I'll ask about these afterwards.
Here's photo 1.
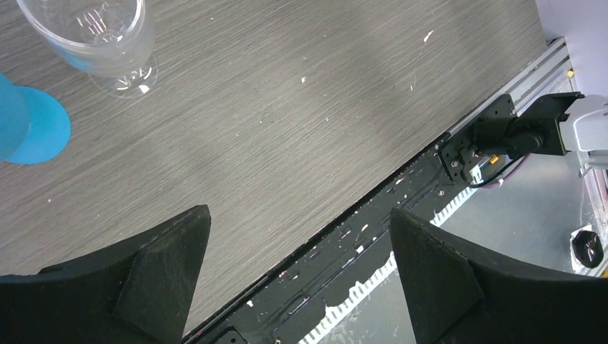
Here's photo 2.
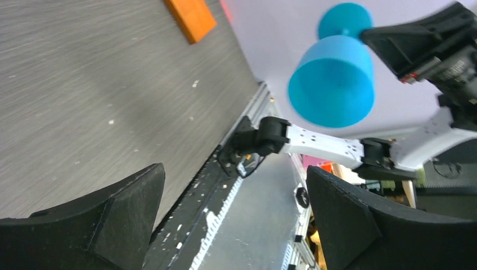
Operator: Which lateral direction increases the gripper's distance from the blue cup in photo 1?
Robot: right
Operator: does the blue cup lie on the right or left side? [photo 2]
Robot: right
